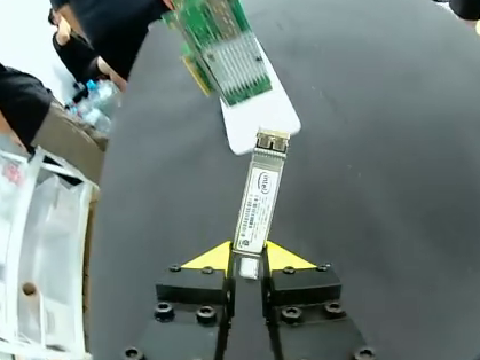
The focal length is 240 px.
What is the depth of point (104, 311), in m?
0.201
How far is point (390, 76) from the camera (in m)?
0.246
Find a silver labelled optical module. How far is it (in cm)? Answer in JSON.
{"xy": [270, 153], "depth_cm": 10.3}
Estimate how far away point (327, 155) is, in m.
0.223
